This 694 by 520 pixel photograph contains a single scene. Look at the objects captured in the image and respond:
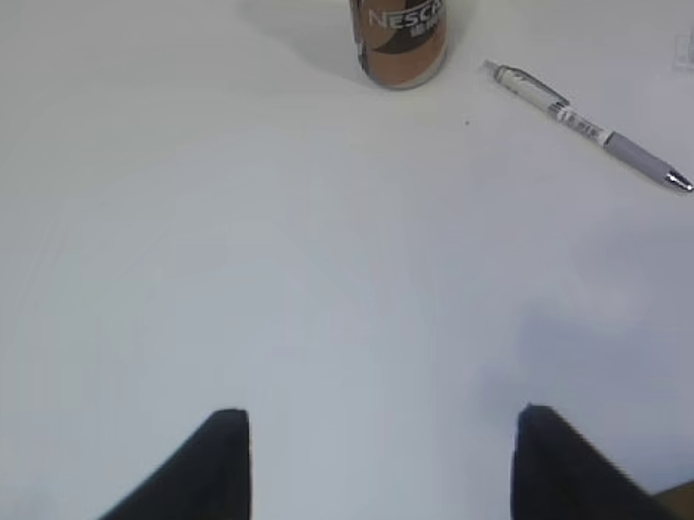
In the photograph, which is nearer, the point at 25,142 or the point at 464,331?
the point at 464,331

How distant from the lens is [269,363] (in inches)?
15.47

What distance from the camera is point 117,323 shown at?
41.6cm

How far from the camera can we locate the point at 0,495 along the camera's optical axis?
1.251 feet

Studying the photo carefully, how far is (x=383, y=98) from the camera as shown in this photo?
0.463 metres

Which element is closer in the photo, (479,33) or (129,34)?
(479,33)

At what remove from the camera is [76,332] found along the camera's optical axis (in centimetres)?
41.7

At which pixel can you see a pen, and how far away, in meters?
(589, 128), 0.426 meters

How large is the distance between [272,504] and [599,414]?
16.8 centimetres

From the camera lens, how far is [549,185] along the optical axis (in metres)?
0.419

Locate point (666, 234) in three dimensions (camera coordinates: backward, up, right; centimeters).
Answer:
(-39.5, 1.4, 17.4)

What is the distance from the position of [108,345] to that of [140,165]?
121 millimetres

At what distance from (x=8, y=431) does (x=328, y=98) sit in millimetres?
268

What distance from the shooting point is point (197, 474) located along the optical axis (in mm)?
94

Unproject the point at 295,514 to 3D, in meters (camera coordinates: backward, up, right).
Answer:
(-0.356, -0.124, -0.025)

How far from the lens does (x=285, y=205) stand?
17.21 inches

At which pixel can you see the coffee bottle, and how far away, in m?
(396, 12), 0.406 m

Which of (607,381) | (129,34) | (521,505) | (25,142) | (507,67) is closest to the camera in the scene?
(521,505)

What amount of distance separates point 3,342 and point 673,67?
428mm
